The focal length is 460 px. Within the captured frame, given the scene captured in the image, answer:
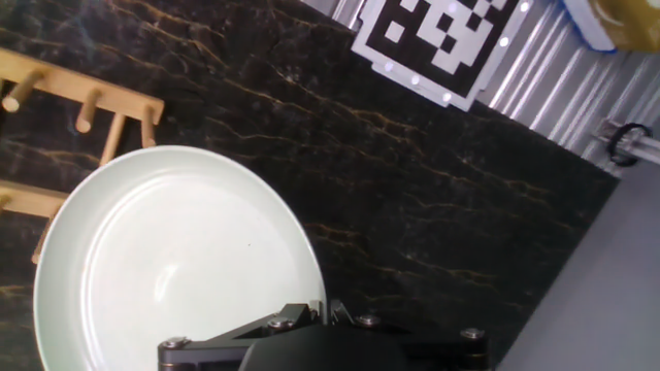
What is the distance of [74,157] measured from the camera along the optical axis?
0.428 m

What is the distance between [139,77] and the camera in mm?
423

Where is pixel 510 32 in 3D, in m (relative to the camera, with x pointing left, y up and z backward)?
(-0.205, 0.172, -0.541)

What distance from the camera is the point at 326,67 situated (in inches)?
18.96

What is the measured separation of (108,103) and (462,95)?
1.238ft

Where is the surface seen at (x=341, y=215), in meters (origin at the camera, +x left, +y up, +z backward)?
(-0.011, -0.042, -0.562)

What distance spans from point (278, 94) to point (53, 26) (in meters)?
0.201

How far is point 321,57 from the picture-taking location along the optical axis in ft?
1.561

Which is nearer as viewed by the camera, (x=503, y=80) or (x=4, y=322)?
(x=4, y=322)

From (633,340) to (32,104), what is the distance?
2.959 feet

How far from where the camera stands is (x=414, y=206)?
0.597 metres

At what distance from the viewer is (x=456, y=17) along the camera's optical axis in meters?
0.507

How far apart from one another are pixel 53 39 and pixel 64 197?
0.139m

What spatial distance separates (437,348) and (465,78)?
46.8 cm

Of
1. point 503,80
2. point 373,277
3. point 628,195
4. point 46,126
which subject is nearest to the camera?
point 46,126

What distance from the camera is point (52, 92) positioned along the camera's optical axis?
391 mm

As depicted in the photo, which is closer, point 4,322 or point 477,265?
point 4,322

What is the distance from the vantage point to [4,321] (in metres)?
0.462

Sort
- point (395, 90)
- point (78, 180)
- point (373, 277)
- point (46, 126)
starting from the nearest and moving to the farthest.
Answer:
point (46, 126) → point (78, 180) → point (395, 90) → point (373, 277)

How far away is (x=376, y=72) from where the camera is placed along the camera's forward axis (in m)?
0.504

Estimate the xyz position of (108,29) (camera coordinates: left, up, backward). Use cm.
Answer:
(19.1, 12.9, -39.9)

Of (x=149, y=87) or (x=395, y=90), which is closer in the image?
(x=149, y=87)

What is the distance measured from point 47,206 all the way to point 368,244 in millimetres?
353
